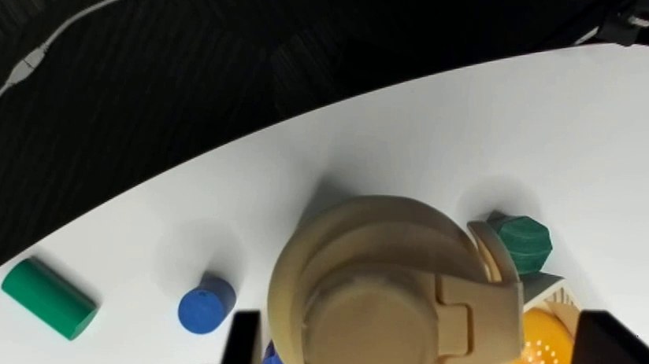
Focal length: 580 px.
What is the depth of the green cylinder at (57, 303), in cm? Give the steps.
Real size ≈ 6.4 cm
Opposite edges: (12, 269), (86, 325)
Size in pixels = √((86 - 12)² + (325 - 269)²) = 93 px
Depth = focal length × real size / size in pixels = 580 × 6.4 / 93 = 39.9 cm
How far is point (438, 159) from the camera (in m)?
0.419
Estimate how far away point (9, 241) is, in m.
1.210
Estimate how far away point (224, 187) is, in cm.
42.1
